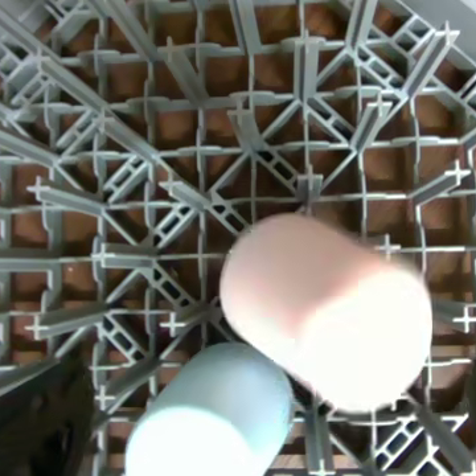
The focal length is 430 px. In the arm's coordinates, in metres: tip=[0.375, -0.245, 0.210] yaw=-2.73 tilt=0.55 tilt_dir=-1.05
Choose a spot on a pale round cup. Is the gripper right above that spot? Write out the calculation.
Pale round cup: pixel (213, 427)
Spot straight below the gripper: (291, 319)
Offset right in the image ≈ -0.030 m
Offset up in the image ≈ -0.036 m
Image right, in the arm's axes = (cos(yaw), sin(yaw)) = (cos(-2.73), sin(-2.73)) = (-0.916, -0.400)
Image up, in the arm's axes = (-sin(yaw), cos(yaw)) = (0.400, -0.916)
Move = offset right × image right + offset up × image up = -0.030 × (-0.916, -0.400) + (-0.036) × (0.400, -0.916) = (0.013, 0.045) m
Target = tip + move = (0.375, -0.245) + (0.013, 0.045) = (0.388, -0.200) m
Distance to move = √(0.013² + 0.045²) = 0.047 m
Lined up (within 0.02 m)? 0.047 ≥ 0.02, so no
